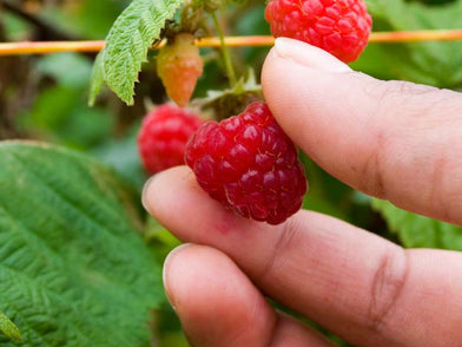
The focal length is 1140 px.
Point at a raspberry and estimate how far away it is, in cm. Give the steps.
Position in the image: (249, 165)
Edges: (203, 124), (298, 208)
Span in pixels = sqrt((298 - 203)^2 + (208 - 124)^2) = 127 px
Real span ≈ 2.3 cm
Depth = focal length * real span / span in pixels = 1140 * 2.3 / 127 = 20.6 cm
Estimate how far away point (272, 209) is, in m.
0.203
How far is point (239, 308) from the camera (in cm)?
21.8
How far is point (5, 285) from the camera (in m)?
0.220
